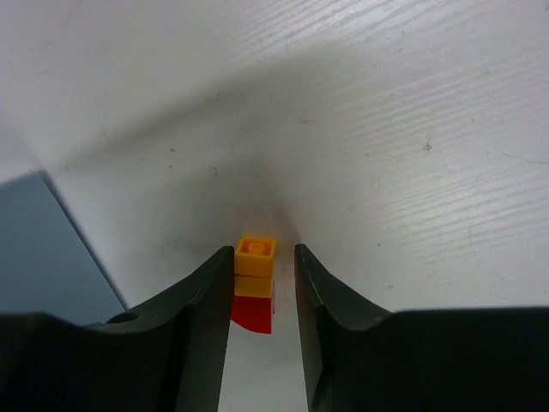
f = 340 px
From the viewpoint of this photo, point 455,124 is 0.13m away.
Point 537,47 and point 231,157 sit about 0.12m from each other.
The vector from point 455,124 to point 202,183 has a length of 0.10m.
Point 403,118 lies at a distance from point 63,157 of about 0.14m.
Point 280,318 lies at roughly 0.17m from the camera.
Looking through the camera, point 537,47 is about 0.11m away.
Relative to the camera, point 63,157 sits at a depth of 0.15m.
Point 231,157 sits 0.14m from the camera.
